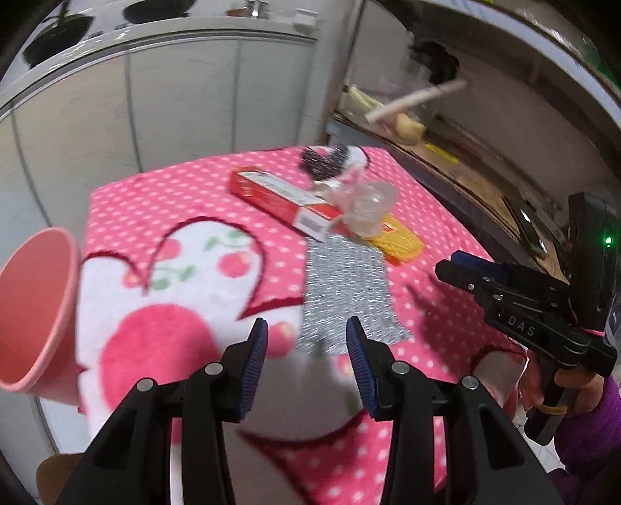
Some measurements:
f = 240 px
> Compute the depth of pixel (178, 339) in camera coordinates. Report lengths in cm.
Roughly 16 centimeters.
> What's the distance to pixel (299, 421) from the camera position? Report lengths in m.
Close to 0.14 meters.
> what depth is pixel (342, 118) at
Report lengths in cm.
It's about 47 centimeters away.
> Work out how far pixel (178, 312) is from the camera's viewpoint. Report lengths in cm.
Estimated at 17 centimeters.
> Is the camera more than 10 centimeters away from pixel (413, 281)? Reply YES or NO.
YES
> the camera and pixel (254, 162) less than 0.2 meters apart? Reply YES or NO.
NO
